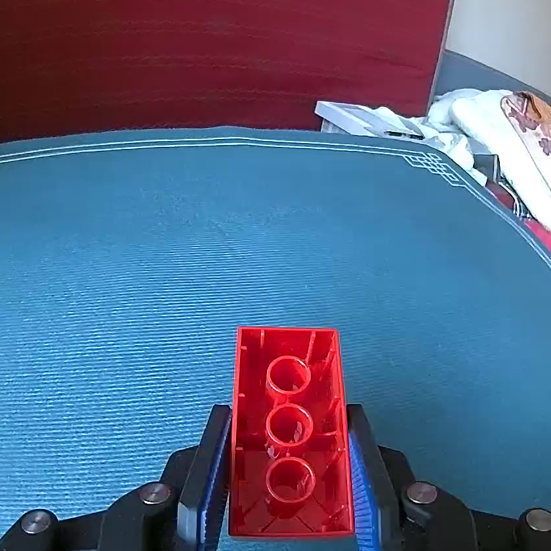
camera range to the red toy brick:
105mm
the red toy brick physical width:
32mm
